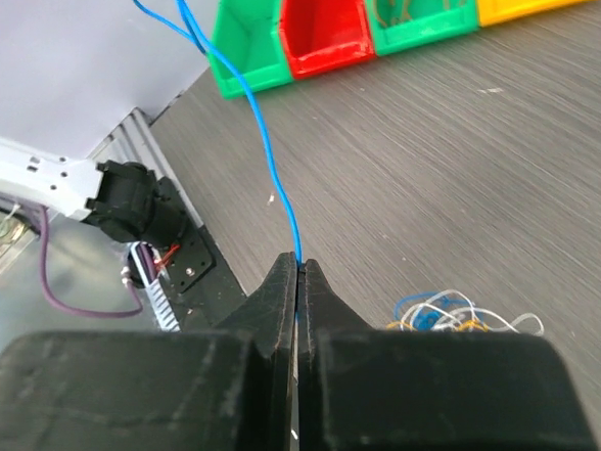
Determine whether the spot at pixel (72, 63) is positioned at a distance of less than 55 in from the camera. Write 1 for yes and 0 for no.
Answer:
1
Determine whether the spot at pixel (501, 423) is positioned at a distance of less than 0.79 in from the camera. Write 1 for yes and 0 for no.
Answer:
0
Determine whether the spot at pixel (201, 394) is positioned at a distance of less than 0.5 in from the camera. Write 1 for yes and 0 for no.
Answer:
0
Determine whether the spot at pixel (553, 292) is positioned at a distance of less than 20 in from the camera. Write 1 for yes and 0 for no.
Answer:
1
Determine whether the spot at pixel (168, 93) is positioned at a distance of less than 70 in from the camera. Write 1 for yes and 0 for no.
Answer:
1
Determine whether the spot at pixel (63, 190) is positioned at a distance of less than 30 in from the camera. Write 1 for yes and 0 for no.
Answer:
1
